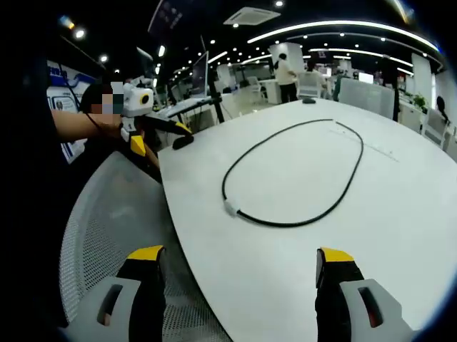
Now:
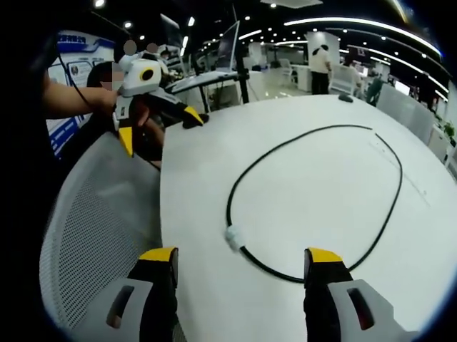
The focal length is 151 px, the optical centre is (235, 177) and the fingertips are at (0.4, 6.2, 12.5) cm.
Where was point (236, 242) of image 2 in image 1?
[233, 208]
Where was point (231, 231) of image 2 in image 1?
[228, 201]
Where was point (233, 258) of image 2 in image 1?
[233, 223]
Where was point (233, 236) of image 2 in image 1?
[229, 204]
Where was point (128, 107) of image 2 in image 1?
[133, 124]
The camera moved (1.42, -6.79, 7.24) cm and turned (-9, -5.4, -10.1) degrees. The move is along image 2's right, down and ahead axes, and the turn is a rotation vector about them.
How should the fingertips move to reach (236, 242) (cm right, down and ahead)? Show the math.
Match in image 1: (233, 208)
Lens distortion: too large to triangulate
Depth ≈ 18.5 cm
Right of the camera ≈ 0.2 cm
Down from the camera ≈ 8.5 cm
Offset = (right, down, depth) - fingertips = (0.2, 8.5, 18.5) - (0.4, 6.2, 12.5) = (-0.2, 2.3, 6.0) cm
Between the fingers? no
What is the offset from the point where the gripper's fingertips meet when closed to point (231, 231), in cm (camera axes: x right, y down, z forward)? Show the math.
Match in image 1: (228, 201)
Lens distortion: small
Corrected for the turn = (228, 201) rotated by (9, 5.4, 10.1) degrees = (240, 177)
Shift in y = 177 - 231 = -54 px
Pixels from centre = 177 - 177 = 0 px
Depth = (focal length · move down - pixels from centre · move ahead) / shift = (151 · (-6.79) - 0 · 7.24) / (-54) = (-1025.29 - 0) / (-54) = -1025.29 / (-54) = 19.0 cm
Right of the camera ≈ -0.5 cm
Down from the camera ≈ 7.1 cm
Offset = (right, down, depth) - fingertips = (-0.5, 7.1, 19.0) - (0.4, 6.2, 12.5) = (-0.9, 0.9, 6.5) cm
Between the fingers? no
